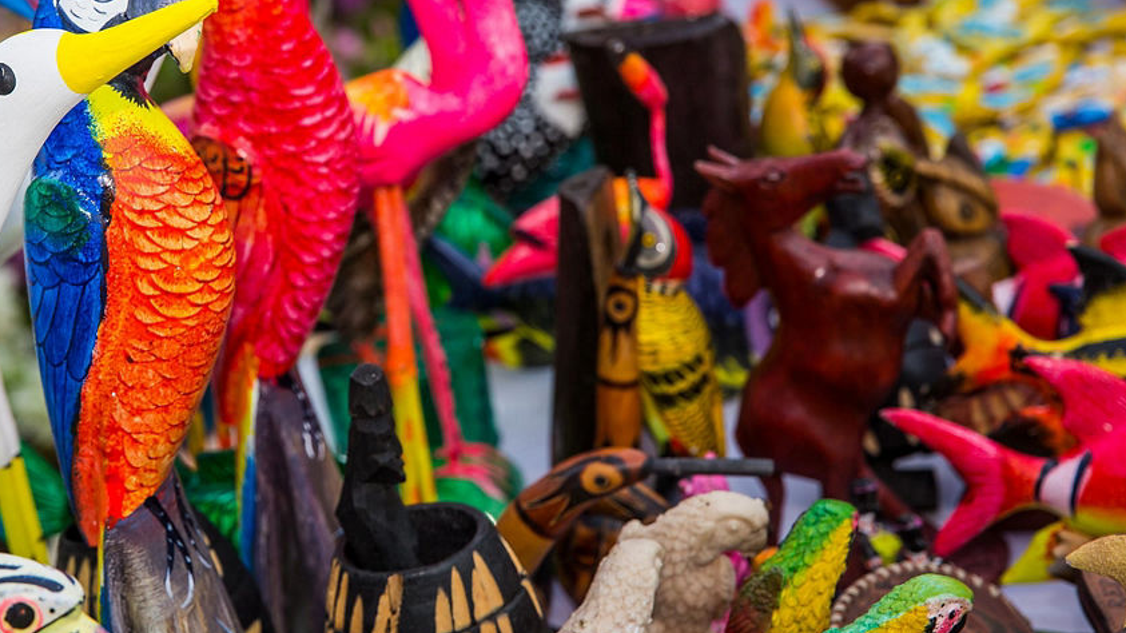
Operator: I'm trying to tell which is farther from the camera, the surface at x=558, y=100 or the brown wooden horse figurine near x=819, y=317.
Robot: The surface at x=558, y=100.
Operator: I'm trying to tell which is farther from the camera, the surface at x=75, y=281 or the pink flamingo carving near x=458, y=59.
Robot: The pink flamingo carving near x=458, y=59.
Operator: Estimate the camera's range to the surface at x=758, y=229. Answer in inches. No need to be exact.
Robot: Around 31 inches.
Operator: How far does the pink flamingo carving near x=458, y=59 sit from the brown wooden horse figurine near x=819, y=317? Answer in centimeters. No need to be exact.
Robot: Around 15 centimeters.
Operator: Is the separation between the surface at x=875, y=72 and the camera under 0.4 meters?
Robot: No.
